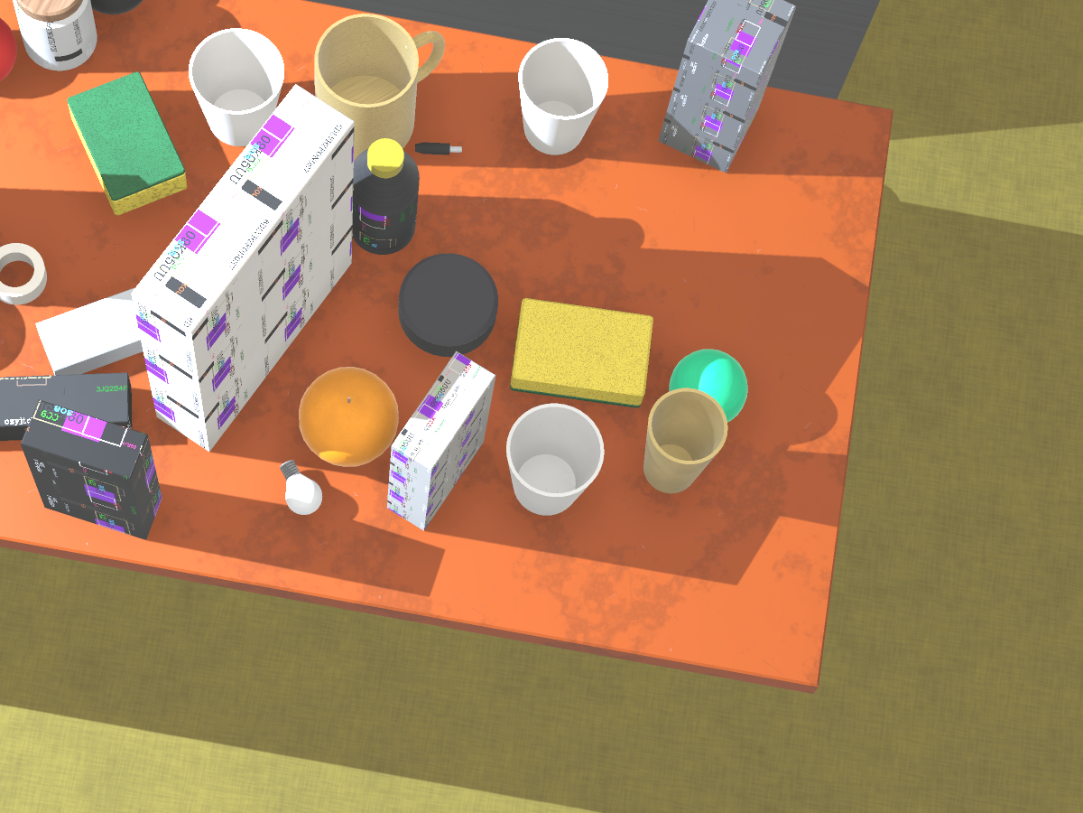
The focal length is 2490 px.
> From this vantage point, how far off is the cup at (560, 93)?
About 2.21 meters.
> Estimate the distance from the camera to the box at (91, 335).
About 2.09 meters.
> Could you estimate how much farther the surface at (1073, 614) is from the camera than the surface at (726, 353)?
About 0.64 meters.
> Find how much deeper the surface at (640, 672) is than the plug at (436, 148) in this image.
About 0.50 meters.
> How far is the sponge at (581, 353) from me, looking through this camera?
About 2.11 meters.
